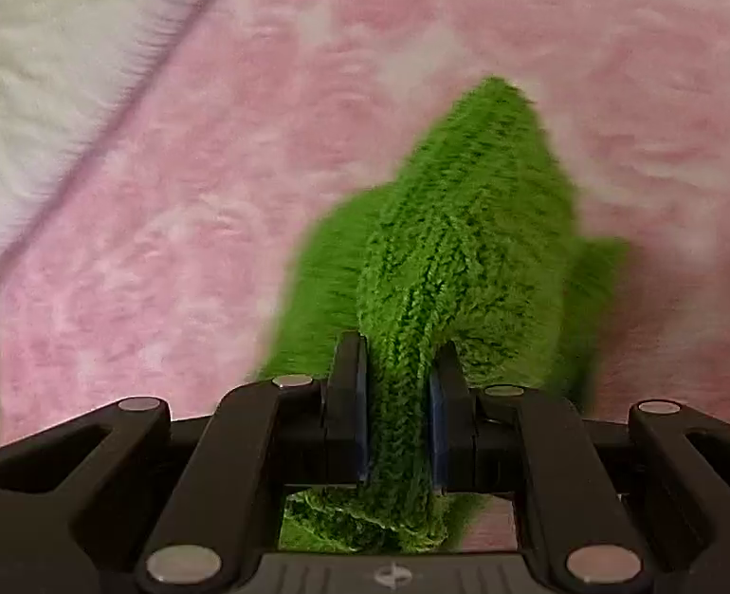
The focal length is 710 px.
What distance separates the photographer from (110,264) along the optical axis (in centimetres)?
87.5

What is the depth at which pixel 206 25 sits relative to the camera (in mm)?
756

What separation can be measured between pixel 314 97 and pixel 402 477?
0.531m

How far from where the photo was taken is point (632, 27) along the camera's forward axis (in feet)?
1.298

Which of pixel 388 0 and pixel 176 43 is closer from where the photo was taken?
pixel 388 0

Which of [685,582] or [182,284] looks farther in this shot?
[182,284]

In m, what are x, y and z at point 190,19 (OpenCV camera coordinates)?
(-0.207, -0.315, 0.760)

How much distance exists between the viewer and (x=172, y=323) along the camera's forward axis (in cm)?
75.1

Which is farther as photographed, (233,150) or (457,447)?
(233,150)

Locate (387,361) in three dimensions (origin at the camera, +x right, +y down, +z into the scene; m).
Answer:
(0.004, 0.011, 0.125)

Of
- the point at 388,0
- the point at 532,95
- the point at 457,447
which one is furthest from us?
the point at 388,0

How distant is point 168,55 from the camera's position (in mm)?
799

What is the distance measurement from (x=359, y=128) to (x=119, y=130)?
46.8cm

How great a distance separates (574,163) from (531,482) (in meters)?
0.380

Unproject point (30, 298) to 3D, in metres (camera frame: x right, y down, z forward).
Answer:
(-0.550, 0.016, 1.081)

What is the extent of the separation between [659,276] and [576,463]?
31.9 centimetres

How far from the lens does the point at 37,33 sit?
864 millimetres

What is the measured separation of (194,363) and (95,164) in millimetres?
399

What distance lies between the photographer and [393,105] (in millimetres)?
541

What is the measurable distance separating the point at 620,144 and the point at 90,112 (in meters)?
0.702

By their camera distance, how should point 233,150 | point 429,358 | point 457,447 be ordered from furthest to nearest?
point 233,150 > point 429,358 > point 457,447

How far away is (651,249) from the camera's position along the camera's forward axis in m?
0.373

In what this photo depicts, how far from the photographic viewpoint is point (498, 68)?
1.547ft
